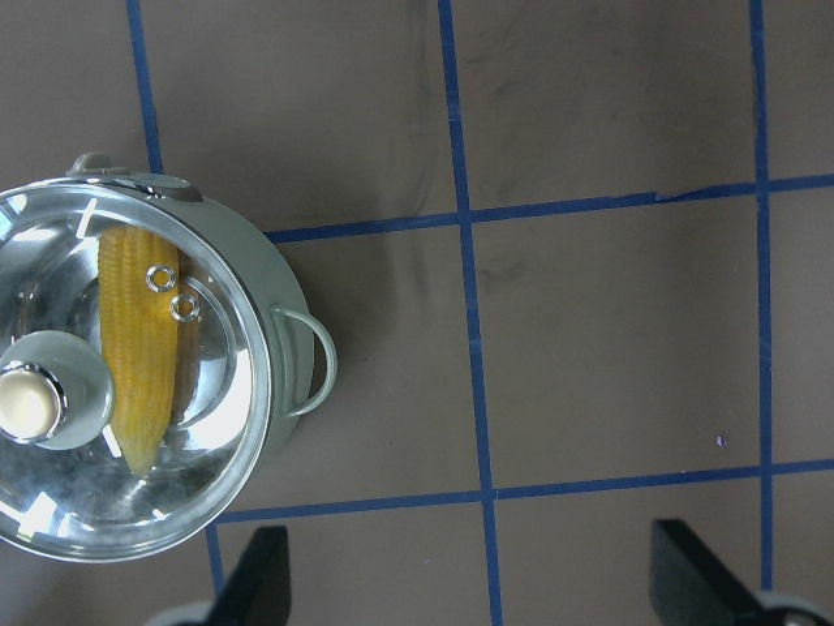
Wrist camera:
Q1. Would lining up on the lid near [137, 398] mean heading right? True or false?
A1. false

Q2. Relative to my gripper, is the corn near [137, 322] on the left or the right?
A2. left

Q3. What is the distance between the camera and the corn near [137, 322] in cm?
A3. ~40.9 centimeters

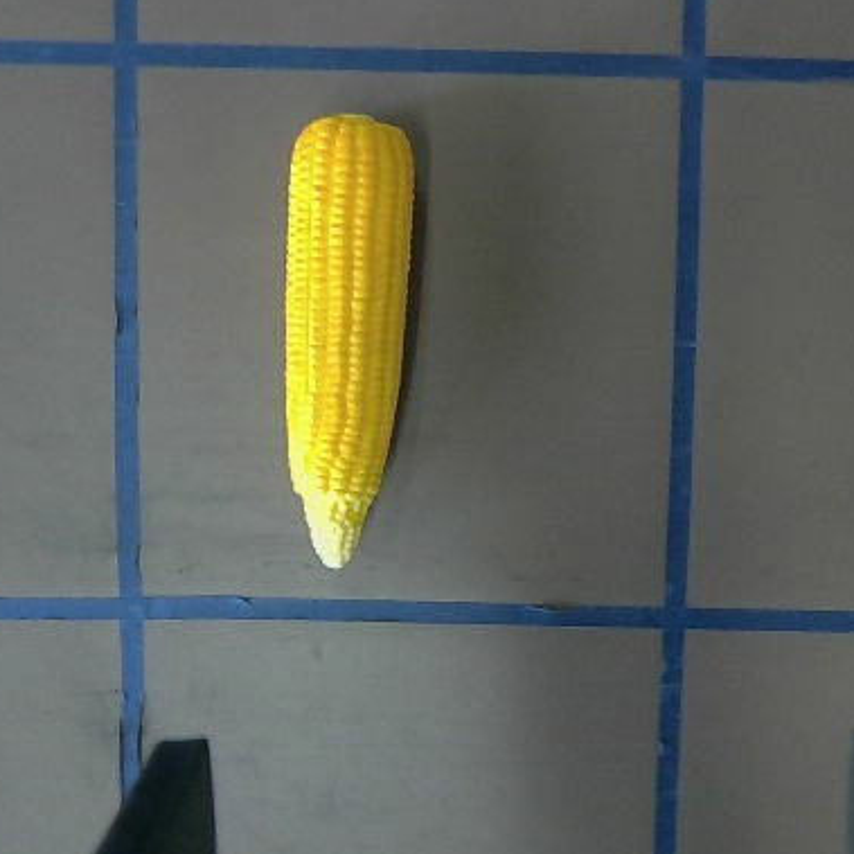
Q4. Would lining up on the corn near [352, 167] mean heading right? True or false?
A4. false

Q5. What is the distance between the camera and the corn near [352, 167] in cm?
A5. ~40.2 centimeters

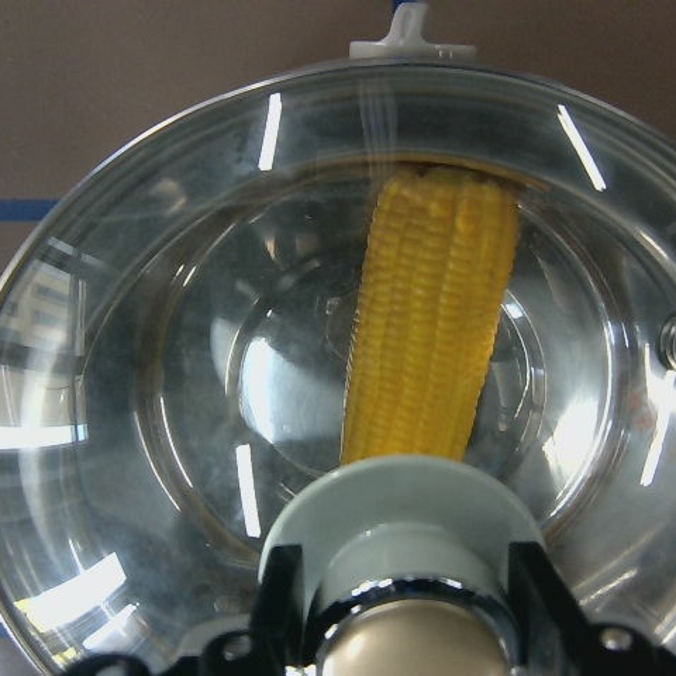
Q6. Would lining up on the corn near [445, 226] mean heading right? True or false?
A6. true

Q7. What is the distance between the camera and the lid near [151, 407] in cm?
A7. ~24.4 centimeters

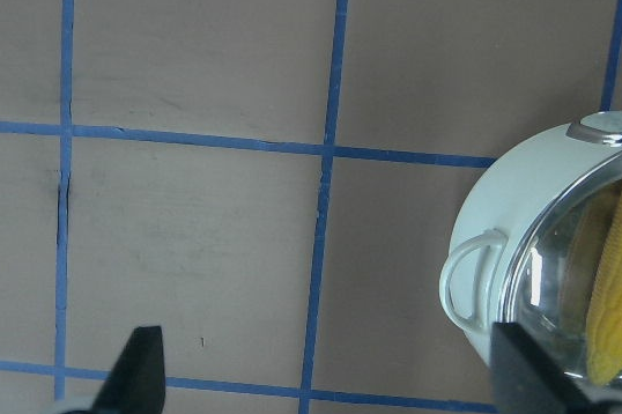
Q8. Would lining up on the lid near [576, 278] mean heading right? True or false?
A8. true

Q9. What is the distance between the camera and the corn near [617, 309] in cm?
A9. ~40.7 centimeters

